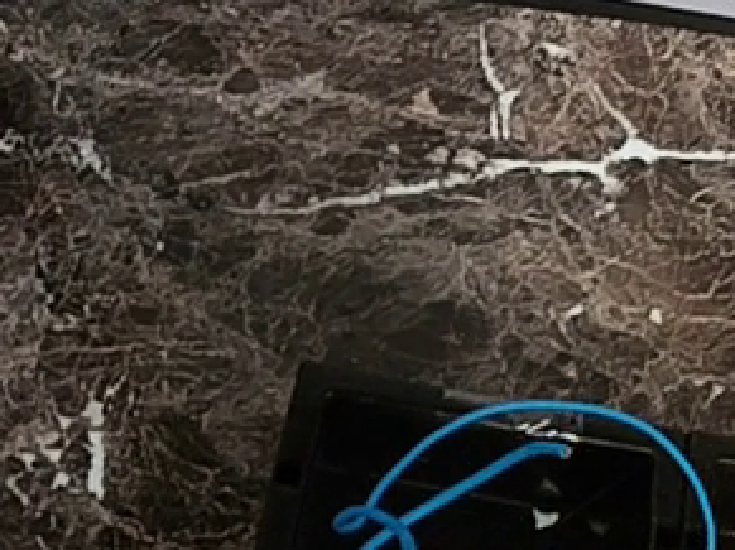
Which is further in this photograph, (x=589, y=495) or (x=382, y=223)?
(x=382, y=223)

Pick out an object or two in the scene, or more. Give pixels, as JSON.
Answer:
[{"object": "thin blue cable", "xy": [711, 541]}]

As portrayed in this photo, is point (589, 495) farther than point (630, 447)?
Yes

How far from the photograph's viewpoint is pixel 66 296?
0.340 m

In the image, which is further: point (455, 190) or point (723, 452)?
point (455, 190)

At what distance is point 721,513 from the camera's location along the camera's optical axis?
0.286 meters

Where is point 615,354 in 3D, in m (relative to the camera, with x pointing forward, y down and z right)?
(0.349, 0.033, 0.103)

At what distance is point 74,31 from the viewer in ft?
1.333

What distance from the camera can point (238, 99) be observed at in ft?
1.289

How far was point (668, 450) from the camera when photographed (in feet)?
0.815

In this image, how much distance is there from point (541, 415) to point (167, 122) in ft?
0.736

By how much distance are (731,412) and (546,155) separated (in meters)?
0.142

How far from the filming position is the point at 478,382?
1.112 feet

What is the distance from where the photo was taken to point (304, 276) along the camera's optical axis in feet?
1.162

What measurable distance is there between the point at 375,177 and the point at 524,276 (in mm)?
78

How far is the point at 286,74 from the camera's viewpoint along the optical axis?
0.402 meters

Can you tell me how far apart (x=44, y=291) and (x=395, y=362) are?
146 mm

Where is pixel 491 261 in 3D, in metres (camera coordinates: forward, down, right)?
(0.364, -0.006, 0.052)
